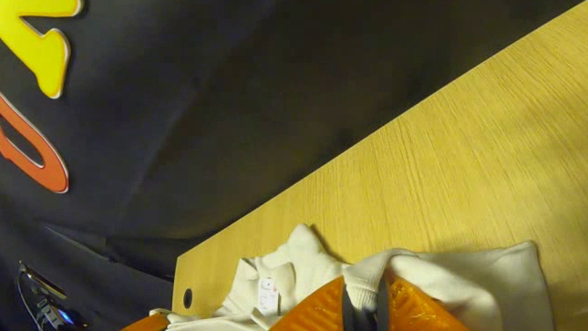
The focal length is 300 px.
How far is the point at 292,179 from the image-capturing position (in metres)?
0.42

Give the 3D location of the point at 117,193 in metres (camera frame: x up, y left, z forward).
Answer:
(-0.067, 0.362, 0.508)

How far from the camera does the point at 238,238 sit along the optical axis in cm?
47.6

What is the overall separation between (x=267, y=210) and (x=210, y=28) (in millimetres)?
298

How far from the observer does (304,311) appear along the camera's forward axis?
0.11 m

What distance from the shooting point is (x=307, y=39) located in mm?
251

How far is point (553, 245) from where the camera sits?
0.407 feet

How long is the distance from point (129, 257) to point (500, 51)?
1090mm

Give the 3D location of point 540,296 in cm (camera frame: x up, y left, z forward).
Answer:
(-9.6, -14.0, 11.2)

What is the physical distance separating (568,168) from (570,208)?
1.33 inches

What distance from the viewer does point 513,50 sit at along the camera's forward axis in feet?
0.68

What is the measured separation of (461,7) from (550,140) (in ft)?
0.52

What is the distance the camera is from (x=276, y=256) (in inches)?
13.63

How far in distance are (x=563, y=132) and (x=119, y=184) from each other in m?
0.63

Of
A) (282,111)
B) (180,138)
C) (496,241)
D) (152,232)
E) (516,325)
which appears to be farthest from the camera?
(152,232)

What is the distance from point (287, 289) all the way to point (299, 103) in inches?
9.10

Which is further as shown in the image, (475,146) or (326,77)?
(326,77)

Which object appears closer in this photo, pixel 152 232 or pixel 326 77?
pixel 326 77

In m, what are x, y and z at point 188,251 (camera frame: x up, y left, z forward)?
(-0.238, 0.273, 0.671)

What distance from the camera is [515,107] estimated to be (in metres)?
0.19

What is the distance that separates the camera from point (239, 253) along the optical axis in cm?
45.1

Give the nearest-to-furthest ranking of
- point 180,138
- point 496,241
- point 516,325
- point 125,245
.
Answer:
point 516,325, point 496,241, point 180,138, point 125,245

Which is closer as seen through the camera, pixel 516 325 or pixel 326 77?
pixel 516 325
